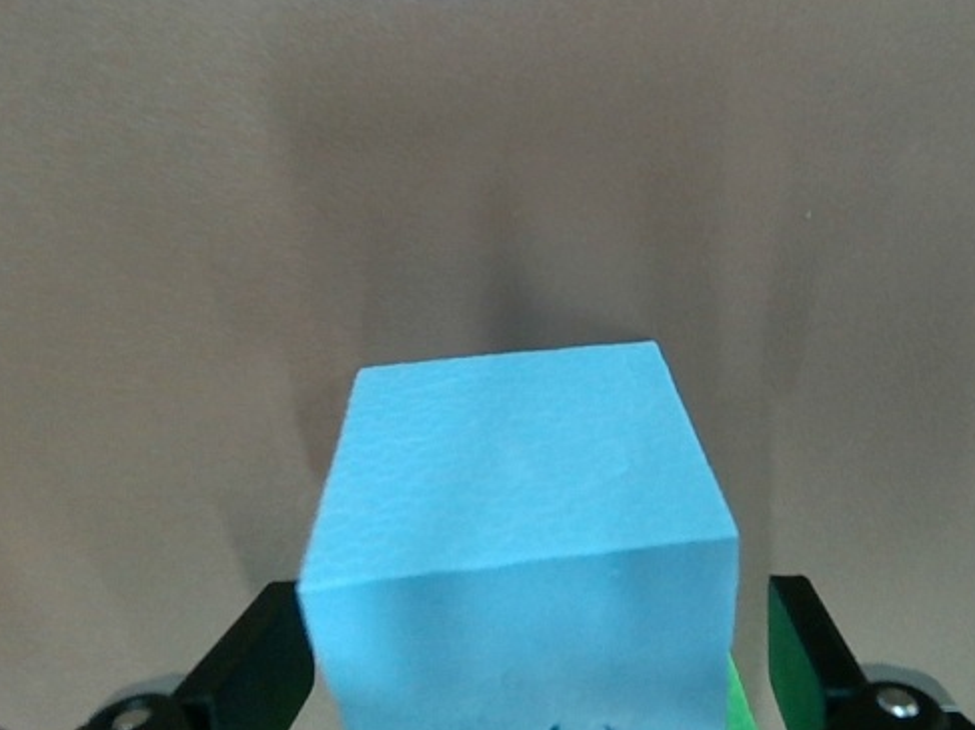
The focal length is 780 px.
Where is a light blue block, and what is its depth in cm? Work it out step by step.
Location: (517, 587)
Edges: (305, 564), (735, 564)
Size in pixels = 735 - 305 = 430 px
True size: about 5.6 cm
Depth = focal length * true size / size in pixels = 780 * 5.6 / 430 = 10.2 cm
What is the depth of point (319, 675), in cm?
17.5
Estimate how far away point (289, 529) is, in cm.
16.3
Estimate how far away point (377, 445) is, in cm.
12.3
